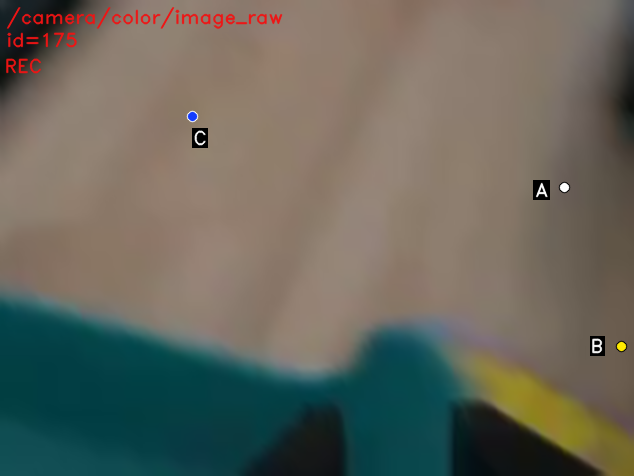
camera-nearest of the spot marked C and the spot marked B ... the spot marked B
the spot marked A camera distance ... 0.32 metres
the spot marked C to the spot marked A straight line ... 0.14 metres
